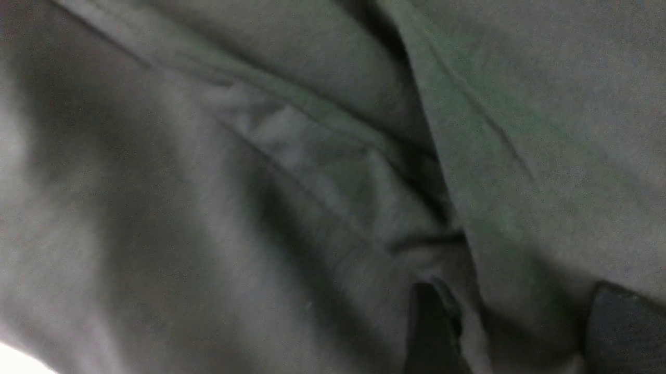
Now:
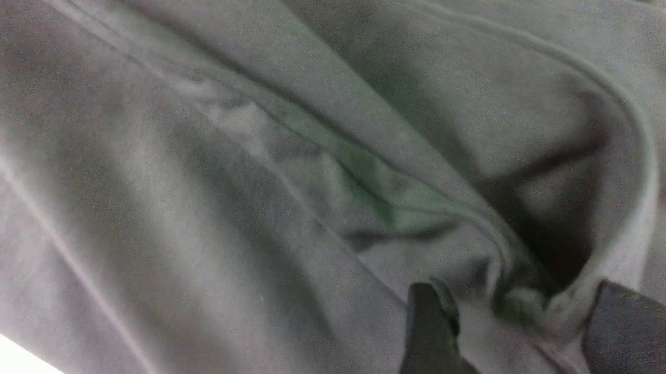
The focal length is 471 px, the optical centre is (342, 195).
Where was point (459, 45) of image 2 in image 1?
out of view
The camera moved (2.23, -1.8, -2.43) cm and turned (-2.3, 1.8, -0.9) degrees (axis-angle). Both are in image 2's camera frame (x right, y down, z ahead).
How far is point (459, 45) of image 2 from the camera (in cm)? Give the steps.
Same point in image 1: out of view, so can't triangulate
Depth by eye ≈ 15.3 cm
